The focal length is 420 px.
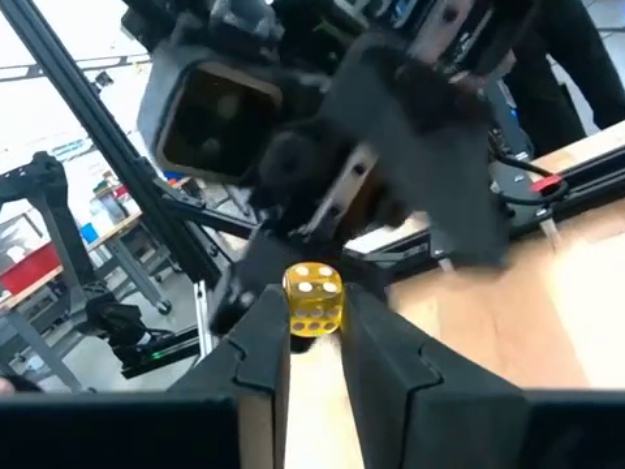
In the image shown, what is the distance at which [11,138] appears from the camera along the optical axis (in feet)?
11.617

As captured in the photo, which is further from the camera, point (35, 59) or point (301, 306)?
point (35, 59)

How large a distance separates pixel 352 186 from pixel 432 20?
0.203ft

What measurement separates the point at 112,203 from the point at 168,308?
1.357 metres

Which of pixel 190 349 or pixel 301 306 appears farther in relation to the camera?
pixel 190 349

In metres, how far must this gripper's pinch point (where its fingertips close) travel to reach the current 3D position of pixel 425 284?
0.401

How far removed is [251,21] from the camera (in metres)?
0.144

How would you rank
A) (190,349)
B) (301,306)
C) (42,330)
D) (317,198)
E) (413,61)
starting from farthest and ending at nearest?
(42,330) → (190,349) → (317,198) → (413,61) → (301,306)

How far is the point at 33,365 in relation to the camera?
9.485ft

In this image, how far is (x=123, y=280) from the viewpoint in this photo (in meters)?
3.937

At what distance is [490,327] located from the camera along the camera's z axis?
14.71 inches

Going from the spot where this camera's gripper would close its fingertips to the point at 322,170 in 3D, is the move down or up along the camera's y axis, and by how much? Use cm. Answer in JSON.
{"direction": "up", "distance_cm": 4.3}

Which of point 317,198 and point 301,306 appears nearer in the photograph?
point 301,306

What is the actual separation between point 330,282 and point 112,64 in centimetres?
487.1

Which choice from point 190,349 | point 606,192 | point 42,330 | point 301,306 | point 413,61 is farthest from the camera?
point 42,330

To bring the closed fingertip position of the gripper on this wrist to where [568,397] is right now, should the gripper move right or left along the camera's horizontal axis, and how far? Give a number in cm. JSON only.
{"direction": "right", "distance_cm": 2.0}

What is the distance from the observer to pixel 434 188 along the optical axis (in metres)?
0.149

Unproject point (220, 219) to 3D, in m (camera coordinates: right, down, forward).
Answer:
(-0.121, -0.020, 0.549)

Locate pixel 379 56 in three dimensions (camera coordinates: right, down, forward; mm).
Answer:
(22, -60, 143)

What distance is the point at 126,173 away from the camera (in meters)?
0.546

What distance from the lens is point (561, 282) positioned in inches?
14.80

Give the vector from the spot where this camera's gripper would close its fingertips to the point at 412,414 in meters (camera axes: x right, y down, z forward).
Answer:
(0.013, 0.009, -0.046)

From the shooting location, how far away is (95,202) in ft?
13.114

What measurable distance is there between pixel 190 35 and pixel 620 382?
30.8 cm

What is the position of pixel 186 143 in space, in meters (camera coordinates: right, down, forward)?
(-0.045, -0.032, 0.148)

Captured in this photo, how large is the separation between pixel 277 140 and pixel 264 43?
34mm

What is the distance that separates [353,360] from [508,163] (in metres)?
0.457
